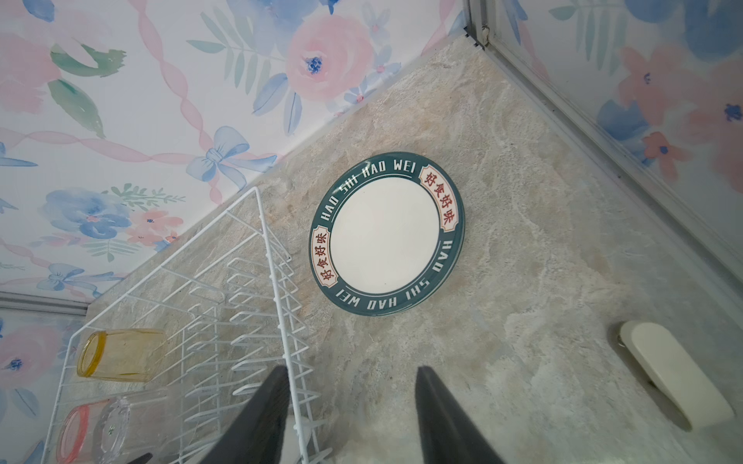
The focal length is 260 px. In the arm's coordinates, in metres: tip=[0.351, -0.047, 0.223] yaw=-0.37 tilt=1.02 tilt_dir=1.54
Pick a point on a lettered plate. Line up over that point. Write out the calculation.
Lettered plate: at (388, 223)
Where the gripper would land: (449, 372)
Error right in the image ≈ -0.046 m
Error up in the image ≈ 0.162 m
Image right, in the arm's axes = (cos(yaw), sin(yaw)) = (cos(-0.37), sin(-0.37)) = (0.932, -0.362)
Image up, in the arm's axes = (-sin(yaw), cos(yaw)) = (0.362, 0.932)
Move = error right × image right + error up × image up = -0.046 × (0.932, -0.362) + 0.162 × (0.362, 0.932) = (0.016, 0.168) m
Goal = tip + move = (0.351, -0.047) + (0.016, 0.168) = (0.367, 0.121) m
Length of the move = √(0.016² + 0.168²) = 0.169 m
Lined up before moving (within 0.02 m)? 0.169 ≥ 0.02, so no
